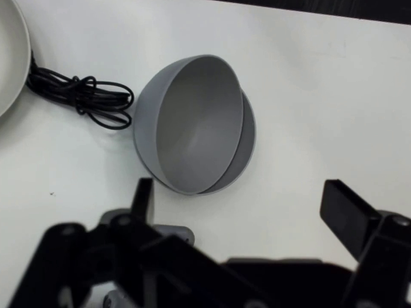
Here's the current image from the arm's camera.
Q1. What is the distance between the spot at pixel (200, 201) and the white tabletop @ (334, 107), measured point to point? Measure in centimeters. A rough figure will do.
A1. ~30 centimeters

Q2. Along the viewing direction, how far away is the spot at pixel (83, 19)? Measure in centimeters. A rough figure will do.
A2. The camera is 42 centimeters from the spot at pixel (83, 19).

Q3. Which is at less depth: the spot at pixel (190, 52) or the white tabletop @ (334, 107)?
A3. The nearer one is the spot at pixel (190, 52).

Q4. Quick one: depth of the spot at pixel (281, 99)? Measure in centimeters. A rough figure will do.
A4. It's 54 centimeters away.

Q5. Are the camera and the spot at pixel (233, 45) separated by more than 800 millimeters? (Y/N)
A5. N.

